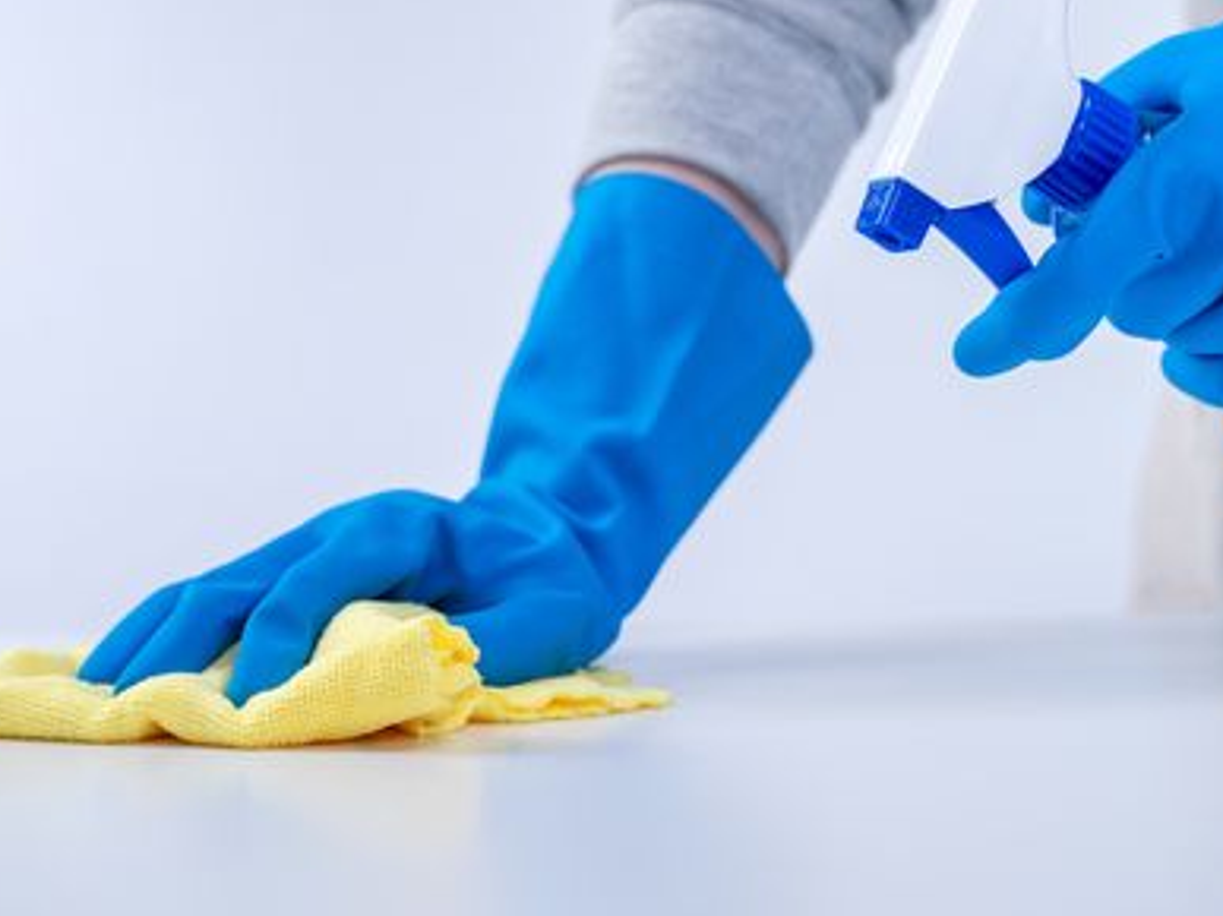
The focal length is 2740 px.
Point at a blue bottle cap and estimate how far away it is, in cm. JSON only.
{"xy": [1091, 150], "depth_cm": 78.0}
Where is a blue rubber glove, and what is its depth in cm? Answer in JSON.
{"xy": [548, 472], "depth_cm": 98.5}
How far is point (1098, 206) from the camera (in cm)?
77.3
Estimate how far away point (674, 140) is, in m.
1.068
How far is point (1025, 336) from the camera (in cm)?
78.0
